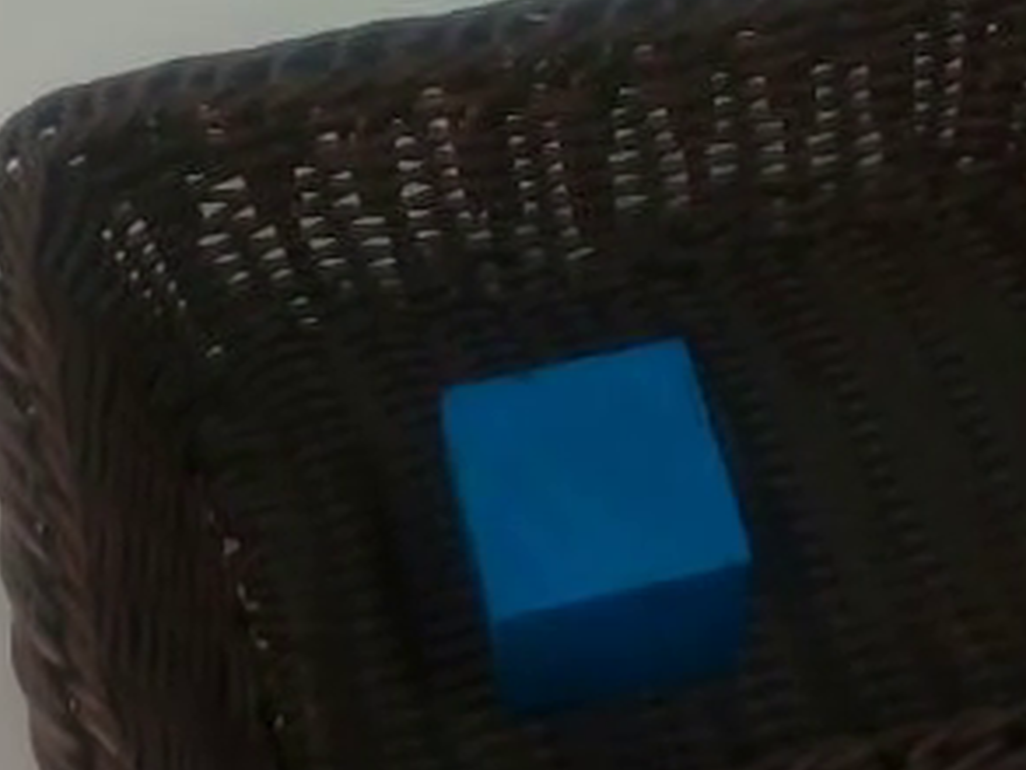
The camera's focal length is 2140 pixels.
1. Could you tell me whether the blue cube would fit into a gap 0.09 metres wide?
yes
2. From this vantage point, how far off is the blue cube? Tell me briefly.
Roughly 0.394 metres.
